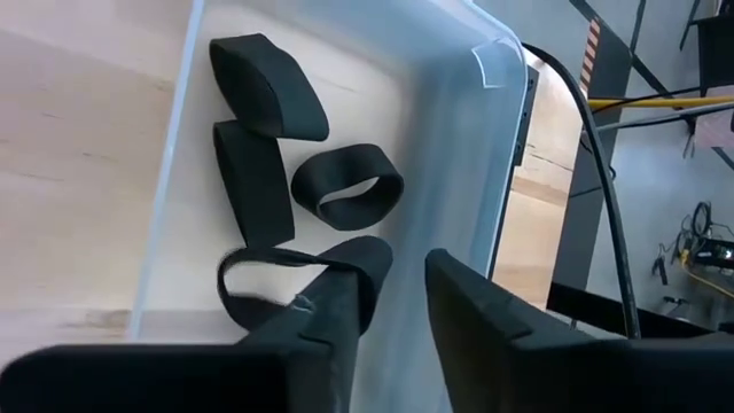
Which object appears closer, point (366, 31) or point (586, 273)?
point (366, 31)

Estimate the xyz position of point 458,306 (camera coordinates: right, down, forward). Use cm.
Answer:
(2.0, 2.2, 7.9)

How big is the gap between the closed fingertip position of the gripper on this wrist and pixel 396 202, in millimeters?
76

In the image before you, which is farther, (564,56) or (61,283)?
(564,56)

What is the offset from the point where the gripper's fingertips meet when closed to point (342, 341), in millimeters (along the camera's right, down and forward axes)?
(-14, 5, -46)

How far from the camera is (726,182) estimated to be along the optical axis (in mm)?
3502

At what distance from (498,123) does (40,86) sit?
0.579 ft

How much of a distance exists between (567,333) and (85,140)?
0.503 feet

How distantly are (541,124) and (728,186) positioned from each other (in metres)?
4.675

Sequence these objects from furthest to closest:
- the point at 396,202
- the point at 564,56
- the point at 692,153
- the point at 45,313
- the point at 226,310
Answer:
the point at 692,153, the point at 564,56, the point at 396,202, the point at 226,310, the point at 45,313

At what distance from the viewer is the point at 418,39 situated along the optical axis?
162 mm

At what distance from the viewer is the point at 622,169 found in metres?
2.284

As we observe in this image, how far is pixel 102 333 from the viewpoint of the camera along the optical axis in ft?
0.450

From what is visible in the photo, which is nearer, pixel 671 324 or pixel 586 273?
pixel 671 324

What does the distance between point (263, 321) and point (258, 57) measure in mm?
111

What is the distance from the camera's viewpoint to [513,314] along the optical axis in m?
0.067

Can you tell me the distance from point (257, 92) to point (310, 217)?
6.5cm

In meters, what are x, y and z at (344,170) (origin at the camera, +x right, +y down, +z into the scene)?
(-0.010, -0.015, 0.173)

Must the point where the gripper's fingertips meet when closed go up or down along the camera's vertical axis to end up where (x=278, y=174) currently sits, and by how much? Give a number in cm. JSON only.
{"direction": "up", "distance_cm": 3.0}

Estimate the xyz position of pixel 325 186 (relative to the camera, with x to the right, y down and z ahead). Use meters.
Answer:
(-0.018, -0.008, 0.167)

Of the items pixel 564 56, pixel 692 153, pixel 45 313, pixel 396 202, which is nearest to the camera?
pixel 45 313

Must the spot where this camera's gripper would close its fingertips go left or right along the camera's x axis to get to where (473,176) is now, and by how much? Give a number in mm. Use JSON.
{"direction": "right", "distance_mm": 41}

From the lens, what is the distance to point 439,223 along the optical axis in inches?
7.27

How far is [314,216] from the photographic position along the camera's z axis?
177mm

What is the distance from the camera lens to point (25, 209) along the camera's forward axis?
0.122 metres

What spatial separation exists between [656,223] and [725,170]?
59.25 inches

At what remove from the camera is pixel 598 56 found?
1944 millimetres
